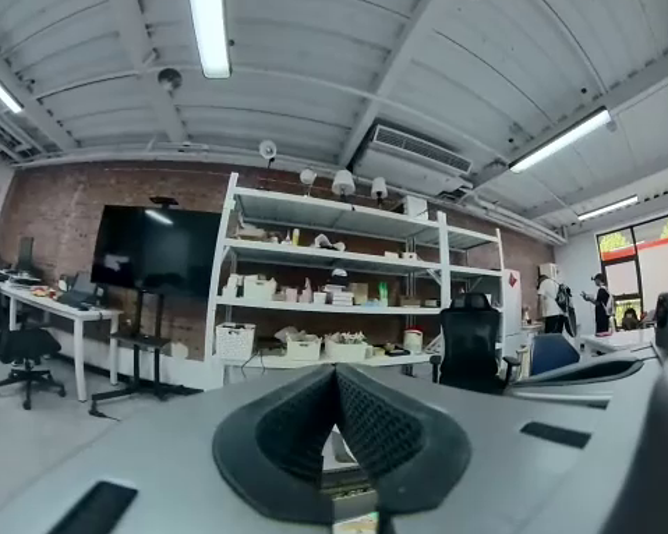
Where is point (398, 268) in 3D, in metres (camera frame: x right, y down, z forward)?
(0.618, 0.014, 1.980)

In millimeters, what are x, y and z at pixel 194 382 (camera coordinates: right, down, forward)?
(-1350, 1131, 1684)

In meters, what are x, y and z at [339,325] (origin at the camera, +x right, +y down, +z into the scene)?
(0.056, 0.593, 2.085)

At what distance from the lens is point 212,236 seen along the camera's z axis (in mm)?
1546

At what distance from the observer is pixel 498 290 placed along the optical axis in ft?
6.999

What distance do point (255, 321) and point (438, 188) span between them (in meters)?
2.649

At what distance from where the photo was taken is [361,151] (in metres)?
2.132

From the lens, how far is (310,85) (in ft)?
4.949

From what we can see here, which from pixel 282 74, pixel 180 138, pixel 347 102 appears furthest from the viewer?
pixel 180 138

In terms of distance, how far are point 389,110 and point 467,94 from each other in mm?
746

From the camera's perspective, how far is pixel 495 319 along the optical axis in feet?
4.800

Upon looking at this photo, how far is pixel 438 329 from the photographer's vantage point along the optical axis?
2.331m

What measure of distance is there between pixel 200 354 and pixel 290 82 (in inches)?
104.15

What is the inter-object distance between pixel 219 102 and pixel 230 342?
222.0 cm

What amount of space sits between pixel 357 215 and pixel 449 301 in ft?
3.795

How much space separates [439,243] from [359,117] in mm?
1461

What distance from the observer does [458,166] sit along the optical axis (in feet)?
6.630

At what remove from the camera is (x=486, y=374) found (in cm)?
137.1

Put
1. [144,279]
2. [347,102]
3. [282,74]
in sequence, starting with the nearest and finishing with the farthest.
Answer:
1. [282,74]
2. [144,279]
3. [347,102]

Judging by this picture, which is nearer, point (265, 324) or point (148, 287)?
point (148, 287)

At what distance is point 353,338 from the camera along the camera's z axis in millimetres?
1565

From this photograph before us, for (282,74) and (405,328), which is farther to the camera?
(405,328)

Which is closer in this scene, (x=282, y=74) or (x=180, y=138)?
(x=282, y=74)
